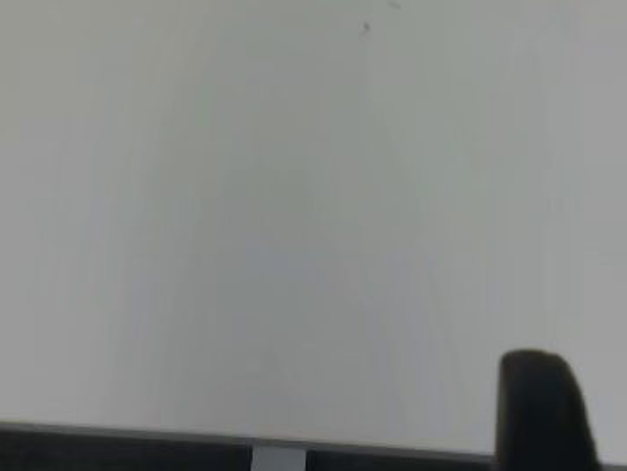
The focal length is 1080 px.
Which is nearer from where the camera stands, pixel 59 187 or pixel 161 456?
pixel 59 187

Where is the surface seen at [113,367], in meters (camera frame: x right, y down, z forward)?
(-0.086, 0.057, 0.479)

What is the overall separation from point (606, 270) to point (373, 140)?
125mm

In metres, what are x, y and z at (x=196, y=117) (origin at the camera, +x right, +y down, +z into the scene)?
(-0.057, -0.058, 0.529)

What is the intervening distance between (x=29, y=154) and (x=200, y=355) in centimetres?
13.3

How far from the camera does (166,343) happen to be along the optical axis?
1.583 feet

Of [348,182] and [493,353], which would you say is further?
[348,182]

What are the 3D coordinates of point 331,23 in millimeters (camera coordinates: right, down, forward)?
(9, -108, 548)

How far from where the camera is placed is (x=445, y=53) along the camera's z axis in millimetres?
537

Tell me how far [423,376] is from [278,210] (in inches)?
4.07

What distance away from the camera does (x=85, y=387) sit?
477mm

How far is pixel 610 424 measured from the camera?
0.458 metres

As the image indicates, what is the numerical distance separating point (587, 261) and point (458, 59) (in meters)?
0.123

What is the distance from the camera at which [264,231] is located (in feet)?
1.648

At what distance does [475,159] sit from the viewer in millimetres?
513

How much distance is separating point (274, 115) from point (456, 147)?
0.090 meters

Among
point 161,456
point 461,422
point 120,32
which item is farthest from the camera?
point 161,456

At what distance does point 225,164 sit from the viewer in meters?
0.517

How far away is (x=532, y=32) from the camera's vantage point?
54.0 centimetres

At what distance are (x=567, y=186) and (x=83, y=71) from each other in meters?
0.244

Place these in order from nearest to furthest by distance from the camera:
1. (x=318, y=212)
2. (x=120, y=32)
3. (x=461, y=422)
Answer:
(x=461, y=422) < (x=318, y=212) < (x=120, y=32)

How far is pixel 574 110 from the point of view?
1.710 feet

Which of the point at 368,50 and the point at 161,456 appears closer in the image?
the point at 368,50
